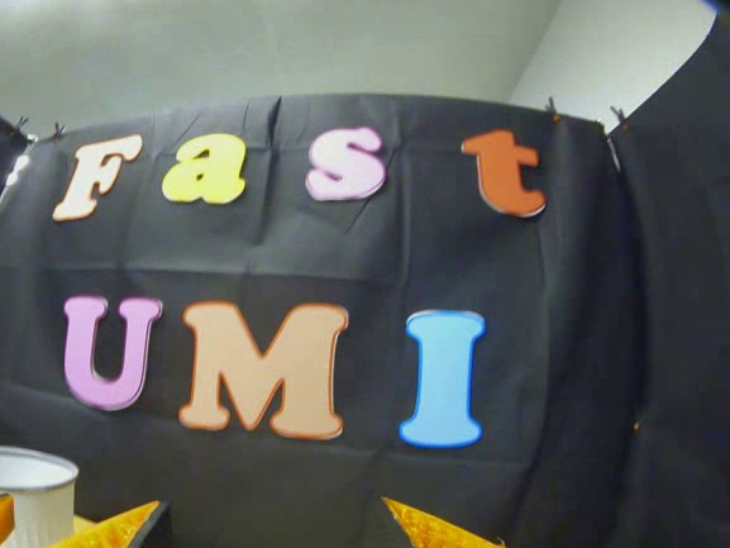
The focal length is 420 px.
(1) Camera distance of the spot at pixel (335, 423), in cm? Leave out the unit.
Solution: 50.0
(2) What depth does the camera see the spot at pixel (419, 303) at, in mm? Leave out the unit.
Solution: 571
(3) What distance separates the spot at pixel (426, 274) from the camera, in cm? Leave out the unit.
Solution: 59.1
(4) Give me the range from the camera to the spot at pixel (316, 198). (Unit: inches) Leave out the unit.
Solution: 26.0
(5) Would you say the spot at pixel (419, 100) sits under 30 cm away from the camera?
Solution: No
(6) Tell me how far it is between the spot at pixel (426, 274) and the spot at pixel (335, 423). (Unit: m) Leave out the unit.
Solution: 0.263
